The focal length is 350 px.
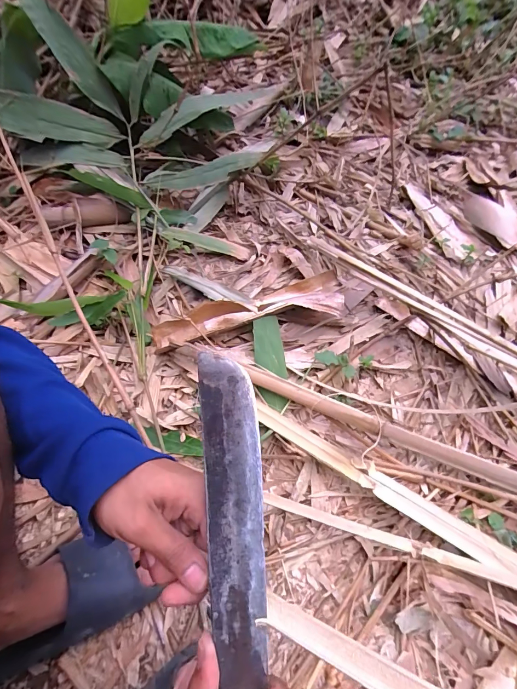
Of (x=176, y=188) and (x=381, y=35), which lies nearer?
(x=176, y=188)

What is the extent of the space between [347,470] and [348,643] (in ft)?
1.073

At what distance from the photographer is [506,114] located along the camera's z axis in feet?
3.909

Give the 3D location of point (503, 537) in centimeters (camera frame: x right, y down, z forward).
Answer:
(34.0, 26.8, 48.8)

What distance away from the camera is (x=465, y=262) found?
772mm

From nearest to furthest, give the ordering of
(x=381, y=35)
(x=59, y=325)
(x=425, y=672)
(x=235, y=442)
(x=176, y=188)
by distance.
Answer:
(x=235, y=442) < (x=425, y=672) < (x=59, y=325) < (x=176, y=188) < (x=381, y=35)

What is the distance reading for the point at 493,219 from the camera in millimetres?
833

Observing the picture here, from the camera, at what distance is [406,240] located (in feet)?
2.469

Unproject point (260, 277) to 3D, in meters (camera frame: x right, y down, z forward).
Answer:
(0.004, -0.148, 0.778)

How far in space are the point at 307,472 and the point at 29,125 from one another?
1067 millimetres

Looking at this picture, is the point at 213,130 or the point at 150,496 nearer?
the point at 150,496

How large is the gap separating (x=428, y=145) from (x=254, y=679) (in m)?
1.215

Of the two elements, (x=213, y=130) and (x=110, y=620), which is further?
(x=213, y=130)

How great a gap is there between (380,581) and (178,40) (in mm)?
1234

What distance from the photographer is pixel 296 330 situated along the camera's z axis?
2.322ft

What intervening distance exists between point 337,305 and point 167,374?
0.351 metres

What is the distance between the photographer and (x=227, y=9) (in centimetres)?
124.2

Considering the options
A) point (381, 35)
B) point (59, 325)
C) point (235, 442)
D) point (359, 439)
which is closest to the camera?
point (235, 442)

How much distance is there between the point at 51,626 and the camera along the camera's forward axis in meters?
0.410

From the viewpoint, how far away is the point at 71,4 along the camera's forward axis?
3.506ft

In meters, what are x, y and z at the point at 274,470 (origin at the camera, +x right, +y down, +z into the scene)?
(0.026, 0.206, 0.570)

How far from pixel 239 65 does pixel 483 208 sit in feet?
3.006

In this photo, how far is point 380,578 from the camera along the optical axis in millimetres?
474
